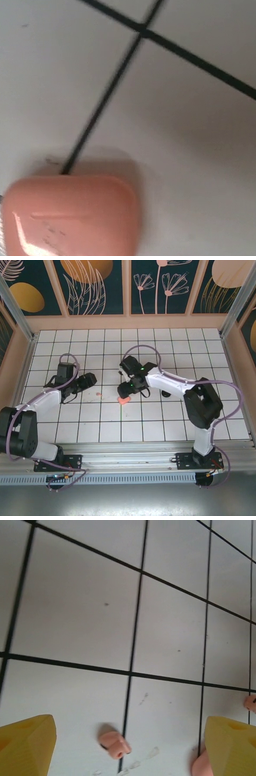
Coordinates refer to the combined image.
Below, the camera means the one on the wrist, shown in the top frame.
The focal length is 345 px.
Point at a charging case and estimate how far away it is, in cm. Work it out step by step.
Position in the image: (71, 225)
Endpoints: (3, 226), (141, 226)
Size in the image = 141 − 3 = 138 px
Actual size ≈ 5.9 cm
Depth = focal length × actual size ÷ size in the image = 345 × 5.9 ÷ 138 = 14.8 cm
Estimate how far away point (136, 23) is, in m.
0.148
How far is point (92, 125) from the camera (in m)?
0.155
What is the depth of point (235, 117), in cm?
14.7
